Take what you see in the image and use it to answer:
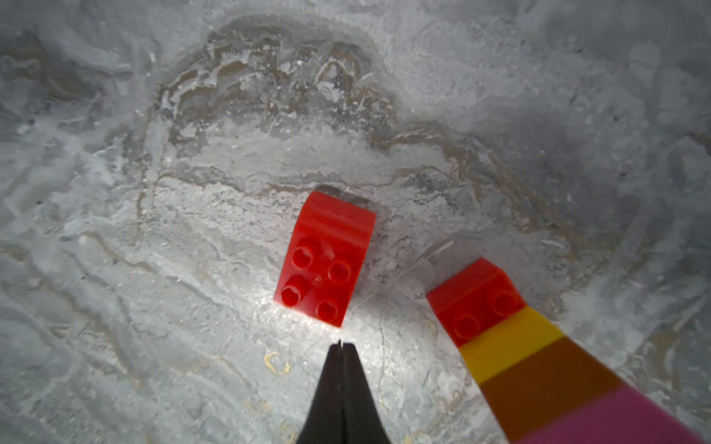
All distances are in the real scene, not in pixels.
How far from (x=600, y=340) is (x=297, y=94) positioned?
0.18 metres

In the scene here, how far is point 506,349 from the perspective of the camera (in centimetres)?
8.8

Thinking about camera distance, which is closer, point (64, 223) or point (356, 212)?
point (356, 212)

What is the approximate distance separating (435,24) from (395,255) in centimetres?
9.7

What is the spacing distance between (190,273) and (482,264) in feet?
0.47

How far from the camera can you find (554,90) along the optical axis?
0.350ft

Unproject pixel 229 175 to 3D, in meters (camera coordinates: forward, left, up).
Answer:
(0.123, 0.057, 0.019)

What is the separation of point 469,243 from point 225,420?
0.16m

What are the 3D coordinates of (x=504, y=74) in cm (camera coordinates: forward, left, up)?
(10.8, -6.9, 5.8)

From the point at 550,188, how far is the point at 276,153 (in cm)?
12.6

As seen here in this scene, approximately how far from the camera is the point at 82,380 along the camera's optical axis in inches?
5.70

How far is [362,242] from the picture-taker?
10.1cm

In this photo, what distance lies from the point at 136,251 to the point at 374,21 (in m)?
0.16

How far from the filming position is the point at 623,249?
0.361 ft

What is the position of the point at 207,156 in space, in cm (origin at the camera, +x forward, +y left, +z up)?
(12.3, 6.8, 2.8)

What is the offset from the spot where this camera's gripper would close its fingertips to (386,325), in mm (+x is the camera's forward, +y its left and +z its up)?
(28, -20, 0)

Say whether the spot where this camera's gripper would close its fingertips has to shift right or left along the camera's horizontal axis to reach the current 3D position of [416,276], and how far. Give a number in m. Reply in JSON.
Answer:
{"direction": "right", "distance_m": 0.034}

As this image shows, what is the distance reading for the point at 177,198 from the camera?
12.7 cm

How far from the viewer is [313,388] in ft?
0.43

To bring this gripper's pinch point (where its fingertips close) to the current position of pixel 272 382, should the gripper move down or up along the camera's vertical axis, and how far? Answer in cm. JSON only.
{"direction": "down", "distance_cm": 3.2}

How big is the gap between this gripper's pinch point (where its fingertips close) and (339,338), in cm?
3.2

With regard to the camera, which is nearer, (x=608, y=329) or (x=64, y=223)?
(x=608, y=329)

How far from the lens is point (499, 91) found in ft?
0.36

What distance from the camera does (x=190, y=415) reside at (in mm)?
140
